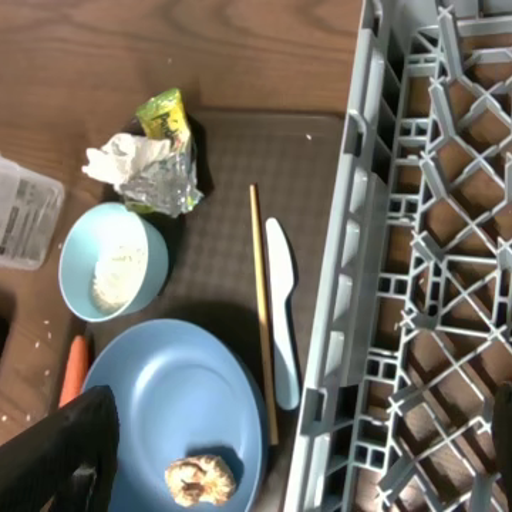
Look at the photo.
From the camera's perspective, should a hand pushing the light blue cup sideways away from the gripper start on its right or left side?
right
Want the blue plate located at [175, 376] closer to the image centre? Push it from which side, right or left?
left
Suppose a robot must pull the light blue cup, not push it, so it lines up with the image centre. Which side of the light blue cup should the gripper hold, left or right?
right
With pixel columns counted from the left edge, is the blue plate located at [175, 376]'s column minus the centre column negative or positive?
negative
